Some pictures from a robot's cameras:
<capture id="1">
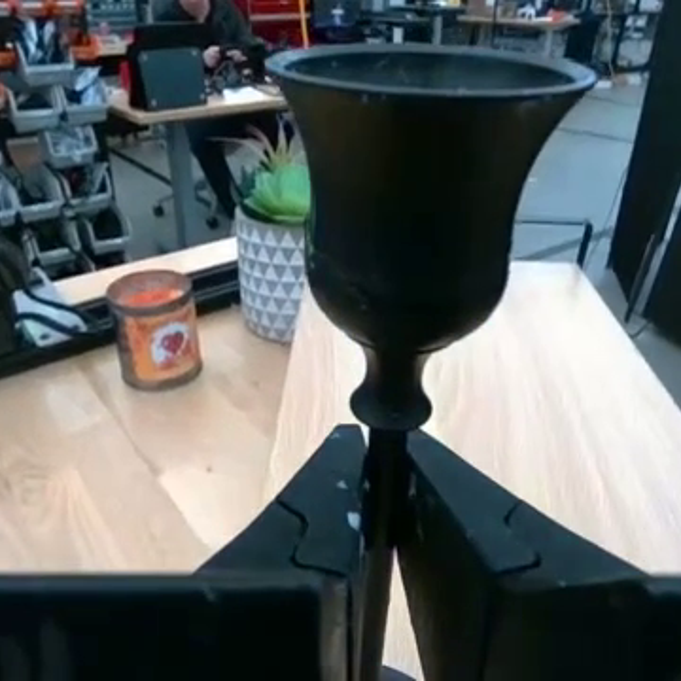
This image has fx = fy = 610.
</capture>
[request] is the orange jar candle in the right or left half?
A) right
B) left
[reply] B)
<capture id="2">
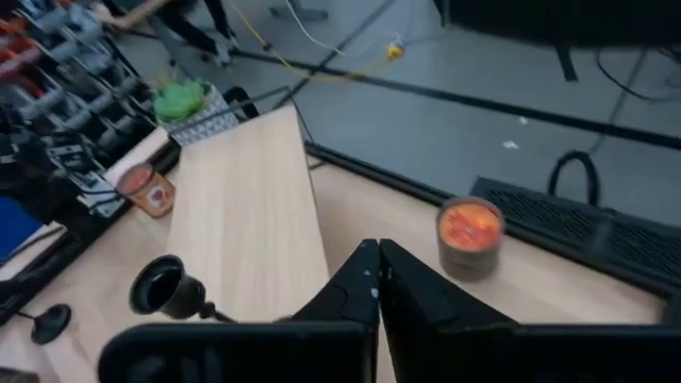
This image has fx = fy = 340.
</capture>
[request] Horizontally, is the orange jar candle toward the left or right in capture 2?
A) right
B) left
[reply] A)
